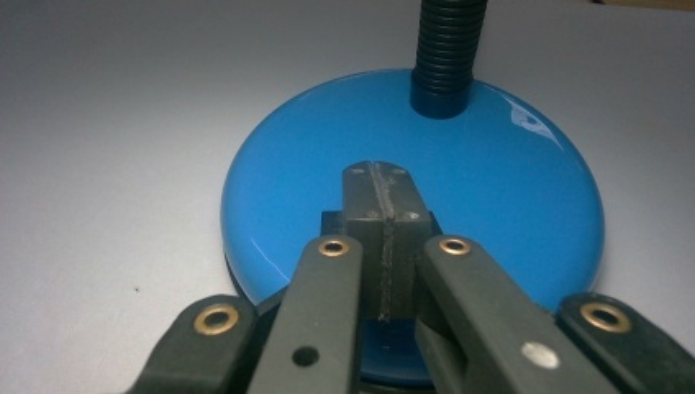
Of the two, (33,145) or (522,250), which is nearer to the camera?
(522,250)

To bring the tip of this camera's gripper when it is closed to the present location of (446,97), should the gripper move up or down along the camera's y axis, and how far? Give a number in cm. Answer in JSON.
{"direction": "up", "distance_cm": 4.5}

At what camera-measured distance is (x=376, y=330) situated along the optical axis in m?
0.09

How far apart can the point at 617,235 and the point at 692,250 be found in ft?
0.08

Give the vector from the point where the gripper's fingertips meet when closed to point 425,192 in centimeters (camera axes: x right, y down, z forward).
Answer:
(1.8, -0.8, 0.9)

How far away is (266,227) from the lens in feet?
0.38

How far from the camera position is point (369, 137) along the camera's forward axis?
0.14 m

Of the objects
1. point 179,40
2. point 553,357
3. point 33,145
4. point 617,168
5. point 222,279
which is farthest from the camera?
point 179,40

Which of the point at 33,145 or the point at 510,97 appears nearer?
the point at 510,97

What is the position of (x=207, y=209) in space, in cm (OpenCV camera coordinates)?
(-6.0, 0.5, 15.3)

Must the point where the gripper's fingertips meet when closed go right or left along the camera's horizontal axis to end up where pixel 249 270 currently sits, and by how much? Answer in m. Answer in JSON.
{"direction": "left", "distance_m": 0.039}

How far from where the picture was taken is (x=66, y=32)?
0.27 meters

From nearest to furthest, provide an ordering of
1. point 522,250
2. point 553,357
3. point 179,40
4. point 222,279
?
point 553,357 < point 522,250 < point 222,279 < point 179,40

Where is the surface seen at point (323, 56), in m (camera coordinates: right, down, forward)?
(-0.015, -0.089, 0.227)

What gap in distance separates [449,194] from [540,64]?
0.14 m

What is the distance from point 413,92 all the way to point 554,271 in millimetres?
84

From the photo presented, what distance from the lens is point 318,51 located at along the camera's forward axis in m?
0.23

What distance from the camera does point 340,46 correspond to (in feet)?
0.77

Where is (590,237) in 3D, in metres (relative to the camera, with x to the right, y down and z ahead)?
(0.077, 0.013, 0.112)

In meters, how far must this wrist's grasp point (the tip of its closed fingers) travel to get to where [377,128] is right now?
0.04

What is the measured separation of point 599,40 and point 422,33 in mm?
166

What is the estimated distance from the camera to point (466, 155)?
0.13 meters

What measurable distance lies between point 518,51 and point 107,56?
272mm

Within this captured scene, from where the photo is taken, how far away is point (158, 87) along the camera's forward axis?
0.704 feet

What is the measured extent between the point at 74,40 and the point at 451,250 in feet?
1.05

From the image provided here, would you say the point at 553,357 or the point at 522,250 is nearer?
the point at 553,357

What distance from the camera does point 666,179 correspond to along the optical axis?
151 millimetres
